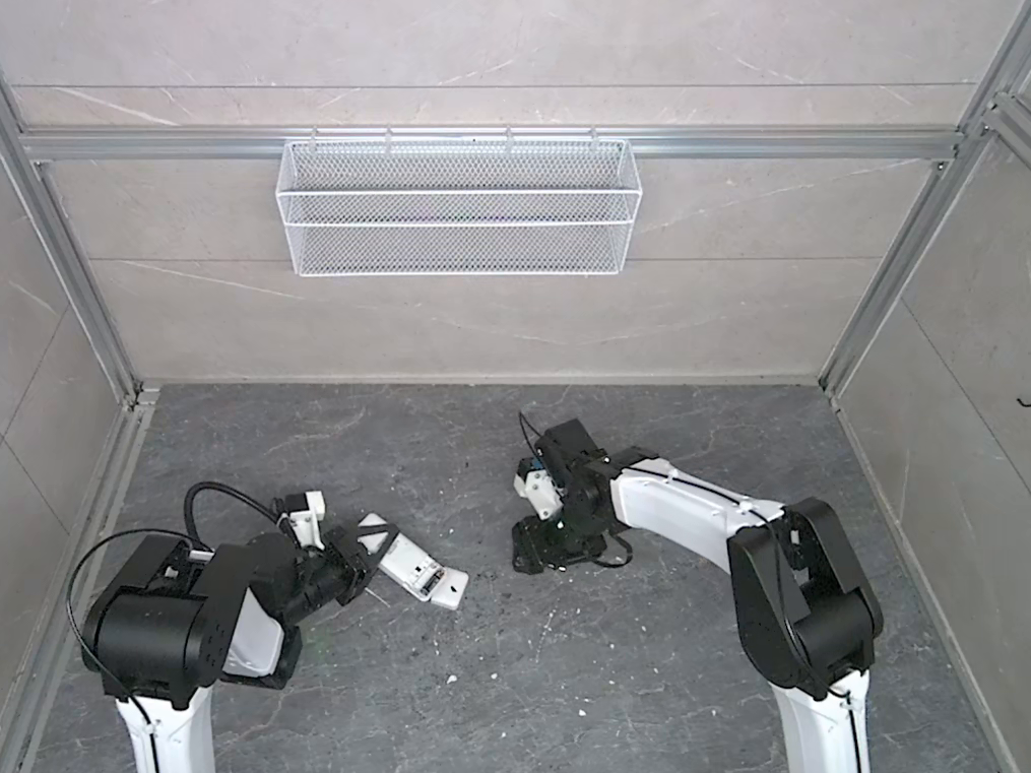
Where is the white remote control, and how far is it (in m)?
(407, 562), 0.941 m
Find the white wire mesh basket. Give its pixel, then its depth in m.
(573, 214), 0.899 m
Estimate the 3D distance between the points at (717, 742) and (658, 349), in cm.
61.8
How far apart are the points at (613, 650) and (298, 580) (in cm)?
40.7
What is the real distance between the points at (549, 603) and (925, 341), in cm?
65.6
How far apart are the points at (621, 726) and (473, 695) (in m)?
0.18
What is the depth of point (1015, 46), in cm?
84.6
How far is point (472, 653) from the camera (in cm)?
93.2
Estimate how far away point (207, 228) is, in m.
1.04
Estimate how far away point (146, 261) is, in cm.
108.8
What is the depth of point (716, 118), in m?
0.93
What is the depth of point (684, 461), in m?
1.13
